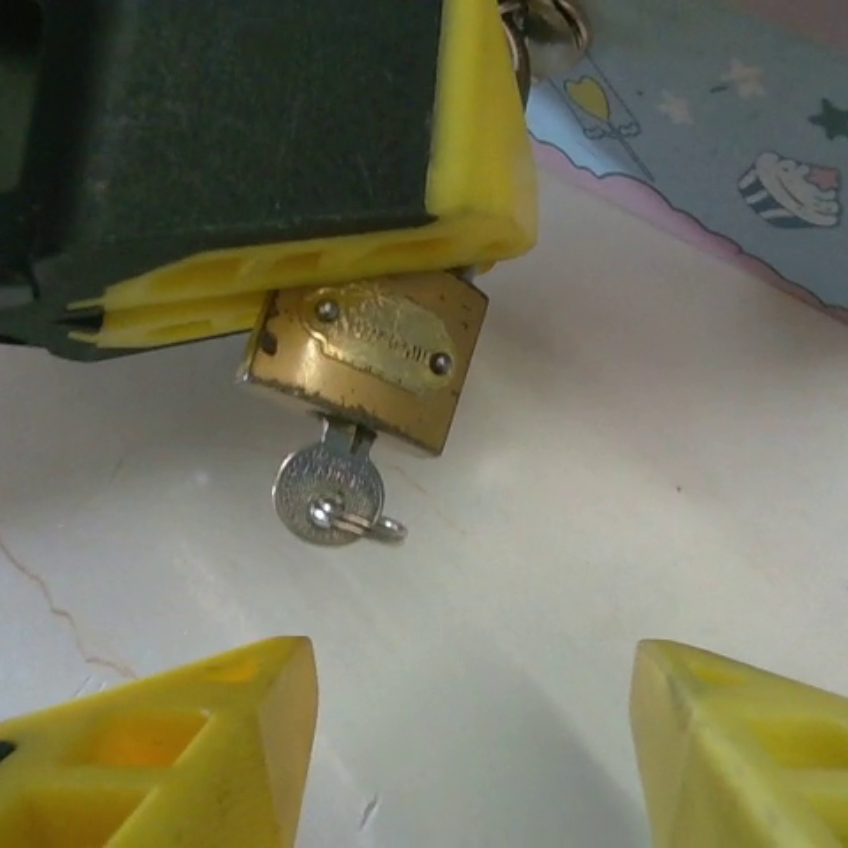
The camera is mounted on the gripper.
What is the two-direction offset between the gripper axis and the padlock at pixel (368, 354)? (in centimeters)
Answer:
1.5 left, 3.9 up
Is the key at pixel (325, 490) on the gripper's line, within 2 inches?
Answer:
Yes.
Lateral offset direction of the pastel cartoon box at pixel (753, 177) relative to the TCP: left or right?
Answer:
right
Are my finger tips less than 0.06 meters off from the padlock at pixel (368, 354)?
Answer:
Yes.
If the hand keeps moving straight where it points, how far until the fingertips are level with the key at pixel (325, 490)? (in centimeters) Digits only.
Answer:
1.3
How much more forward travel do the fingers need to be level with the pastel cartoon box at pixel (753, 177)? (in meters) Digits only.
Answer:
0.049
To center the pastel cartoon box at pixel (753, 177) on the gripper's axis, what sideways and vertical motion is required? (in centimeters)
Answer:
4.5 right, 5.8 up
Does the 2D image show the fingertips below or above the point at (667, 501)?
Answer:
Below.
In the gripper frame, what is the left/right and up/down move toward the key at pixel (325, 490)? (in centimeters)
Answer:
2.1 left, 2.1 up
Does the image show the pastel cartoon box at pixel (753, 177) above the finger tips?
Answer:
Yes.
